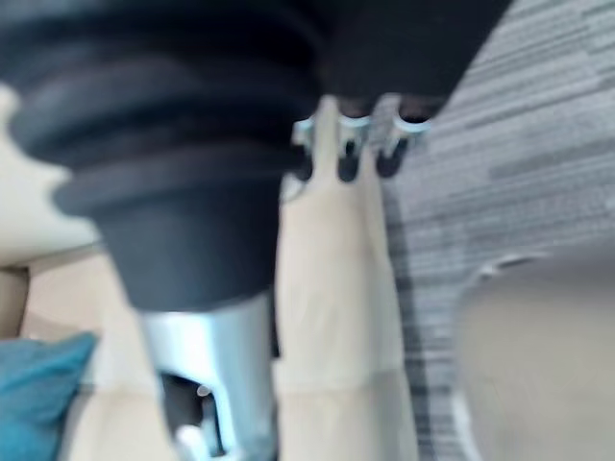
Of pixel [273, 73] and pixel [478, 70], the one in front from the camera's view is pixel [273, 73].
Of pixel [511, 21] and pixel [256, 177], the one farther from the camera is pixel [511, 21].
The 3D distance between pixel [601, 221] and pixel [511, 21] comes to 48 cm.
From the lens, pixel [376, 81] is about 7 cm away.
